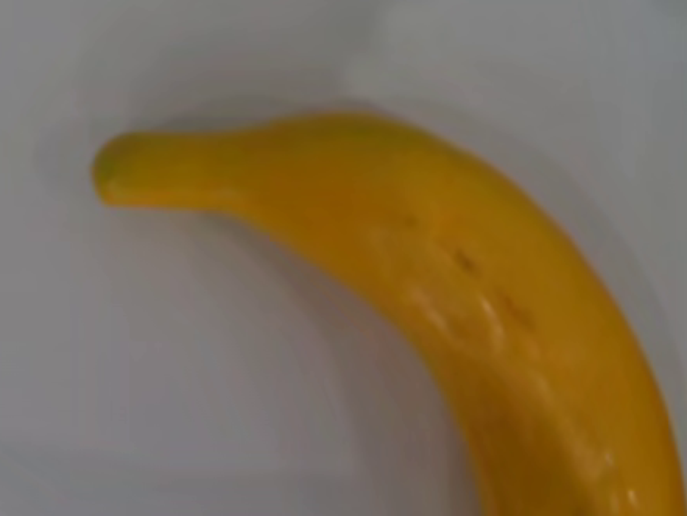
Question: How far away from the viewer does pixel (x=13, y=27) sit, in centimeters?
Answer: 15.9

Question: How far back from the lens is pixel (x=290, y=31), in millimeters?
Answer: 165

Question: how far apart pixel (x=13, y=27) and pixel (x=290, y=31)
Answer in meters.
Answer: 0.046

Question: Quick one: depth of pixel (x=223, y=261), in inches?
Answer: 6.6

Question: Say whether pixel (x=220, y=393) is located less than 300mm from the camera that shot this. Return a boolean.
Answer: true

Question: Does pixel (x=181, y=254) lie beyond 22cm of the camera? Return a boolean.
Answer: false

